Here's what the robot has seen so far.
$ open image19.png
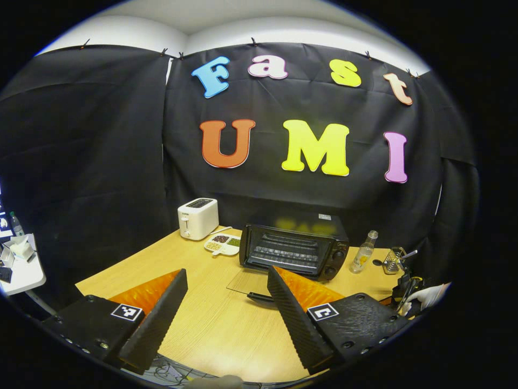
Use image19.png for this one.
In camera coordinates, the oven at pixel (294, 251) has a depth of 57.9 cm.
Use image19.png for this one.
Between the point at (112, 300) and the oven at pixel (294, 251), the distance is 58.5 cm.
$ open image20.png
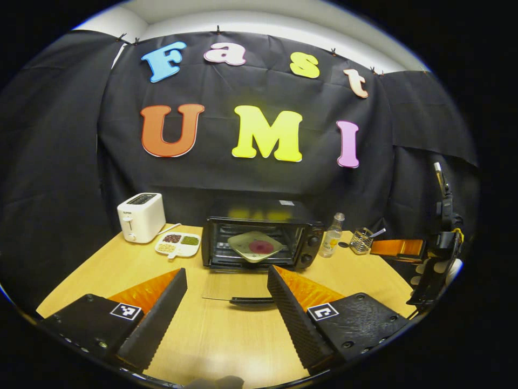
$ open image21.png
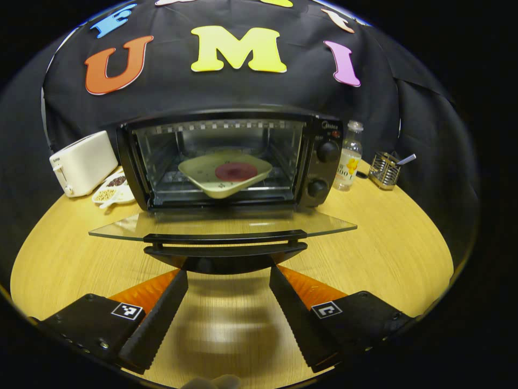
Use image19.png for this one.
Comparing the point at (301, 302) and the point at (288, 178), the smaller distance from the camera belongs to the point at (301, 302).
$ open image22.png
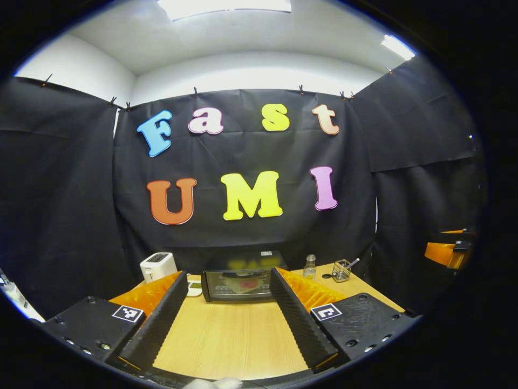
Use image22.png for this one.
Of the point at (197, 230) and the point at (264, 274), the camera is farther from the point at (197, 230).
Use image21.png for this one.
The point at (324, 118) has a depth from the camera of 20.0 cm.
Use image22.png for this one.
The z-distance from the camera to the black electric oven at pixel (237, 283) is 56.0 cm.
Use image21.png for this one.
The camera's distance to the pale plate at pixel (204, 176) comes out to 27.5 cm.
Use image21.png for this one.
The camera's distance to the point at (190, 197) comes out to 26.1 cm.
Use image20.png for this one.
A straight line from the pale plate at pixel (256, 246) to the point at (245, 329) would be 27.6 cm long.
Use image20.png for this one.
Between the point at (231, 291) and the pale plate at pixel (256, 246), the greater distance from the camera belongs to the pale plate at pixel (256, 246).
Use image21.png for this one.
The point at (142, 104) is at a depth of 39.6 cm.
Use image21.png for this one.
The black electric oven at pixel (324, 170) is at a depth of 24.6 cm.
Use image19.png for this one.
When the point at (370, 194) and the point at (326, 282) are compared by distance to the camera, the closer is the point at (326, 282).
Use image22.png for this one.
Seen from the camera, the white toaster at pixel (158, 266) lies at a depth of 58.8 cm.
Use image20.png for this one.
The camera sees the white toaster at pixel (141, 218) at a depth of 44.8 cm.
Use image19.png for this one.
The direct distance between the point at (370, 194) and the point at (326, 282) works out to 52.8 cm.
